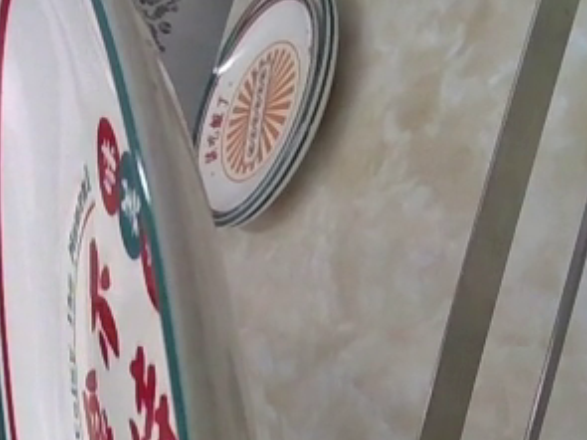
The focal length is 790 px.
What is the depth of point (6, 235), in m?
0.201
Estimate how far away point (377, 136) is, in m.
0.479
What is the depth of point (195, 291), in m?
0.064
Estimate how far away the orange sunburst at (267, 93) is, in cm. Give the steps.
True size ~ 10.9 cm
Edges: (227, 174), (292, 44)
Size in the image = sqrt((292 - 227)**2 + (174 - 44)**2) = 145 px
Distance from the camera = focal length * true size / size in the image = 790 * 10.9 / 145 = 59.4 cm
